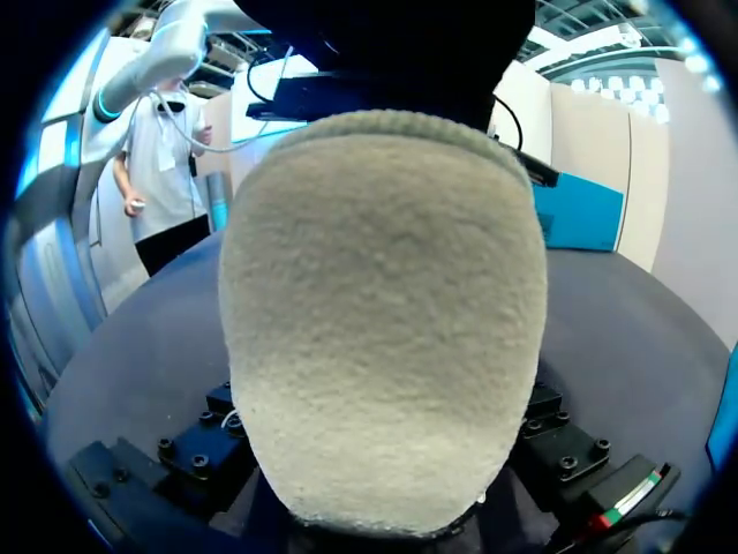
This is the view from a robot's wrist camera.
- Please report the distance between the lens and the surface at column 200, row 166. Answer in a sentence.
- The distance from the camera to the surface at column 200, row 166 comes out to 1.676 meters.
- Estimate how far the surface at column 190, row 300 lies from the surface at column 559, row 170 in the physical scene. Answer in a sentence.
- The actual distance between the surface at column 559, row 170 and the surface at column 190, row 300 is close to 2.437 meters.
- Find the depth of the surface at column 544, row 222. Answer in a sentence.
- The depth of the surface at column 544, row 222 is 0.337 meters.
